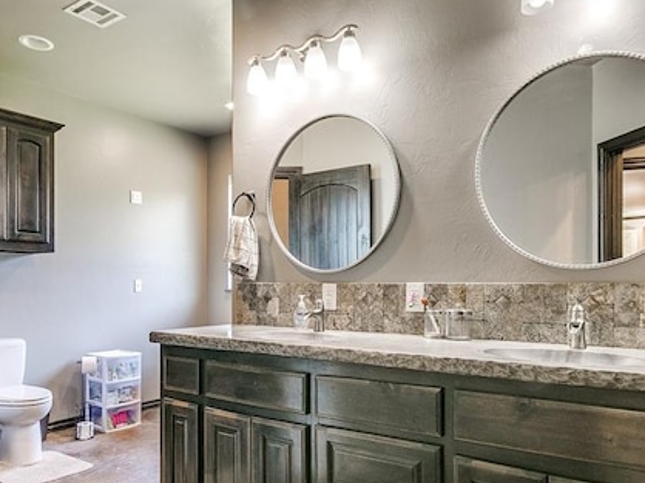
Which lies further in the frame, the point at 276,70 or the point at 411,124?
the point at 276,70

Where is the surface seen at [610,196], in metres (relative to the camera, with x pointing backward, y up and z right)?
(-1.78, 0.15, 1.01)

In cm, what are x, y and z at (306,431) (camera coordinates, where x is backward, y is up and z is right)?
(-174, -65, -5)

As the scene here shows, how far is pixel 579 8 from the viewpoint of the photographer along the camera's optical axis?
1868 millimetres

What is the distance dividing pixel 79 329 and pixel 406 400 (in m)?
3.54

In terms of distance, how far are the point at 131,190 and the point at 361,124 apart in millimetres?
2947

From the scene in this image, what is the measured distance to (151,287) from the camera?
4836 millimetres

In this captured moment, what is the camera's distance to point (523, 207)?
1.93 meters

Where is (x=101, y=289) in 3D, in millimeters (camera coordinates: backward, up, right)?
(-4443, -411, -1833)

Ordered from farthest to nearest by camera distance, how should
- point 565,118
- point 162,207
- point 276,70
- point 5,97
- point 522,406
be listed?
1. point 162,207
2. point 5,97
3. point 276,70
4. point 565,118
5. point 522,406

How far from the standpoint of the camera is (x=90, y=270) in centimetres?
437

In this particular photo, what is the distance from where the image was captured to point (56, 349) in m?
4.12

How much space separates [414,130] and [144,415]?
3589 millimetres

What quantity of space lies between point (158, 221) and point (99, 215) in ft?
1.86

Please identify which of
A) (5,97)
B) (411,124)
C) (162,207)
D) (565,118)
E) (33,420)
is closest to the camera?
(565,118)

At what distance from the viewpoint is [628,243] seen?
1.70 m

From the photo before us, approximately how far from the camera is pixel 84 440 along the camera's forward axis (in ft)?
12.5

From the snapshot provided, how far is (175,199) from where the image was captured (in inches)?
200

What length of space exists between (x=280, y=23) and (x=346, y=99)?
0.59m

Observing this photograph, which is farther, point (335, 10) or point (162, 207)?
point (162, 207)

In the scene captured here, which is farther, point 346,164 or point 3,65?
point 3,65

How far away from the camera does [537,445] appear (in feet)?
4.22

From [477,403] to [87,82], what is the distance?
12.4ft
